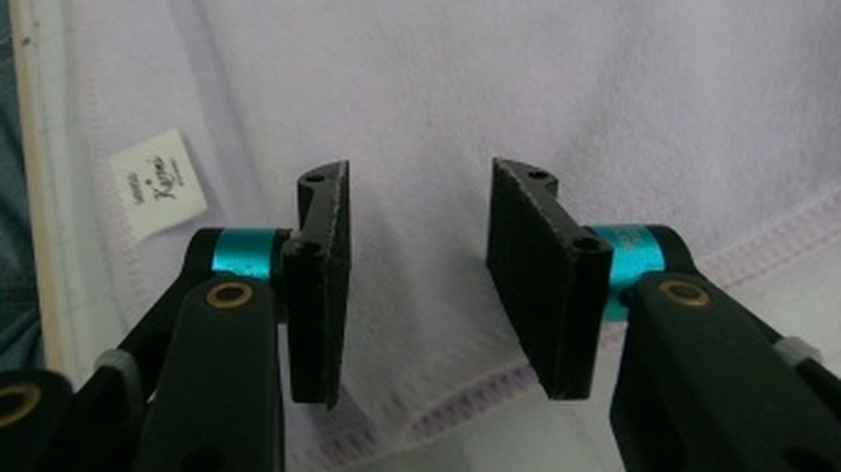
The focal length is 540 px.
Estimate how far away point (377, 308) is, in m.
0.121
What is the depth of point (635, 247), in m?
0.079
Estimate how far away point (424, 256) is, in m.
0.128
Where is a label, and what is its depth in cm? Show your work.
Position in the image: (156, 185)
Opposite edges: (119, 198), (195, 170)
Span in the image = √((195 − 119)² + (198 − 170)²) = 81 px
Real span ≈ 2.3 cm
Depth = focal length × real span / span in the image = 540 × 2.3 / 81 = 15.3 cm
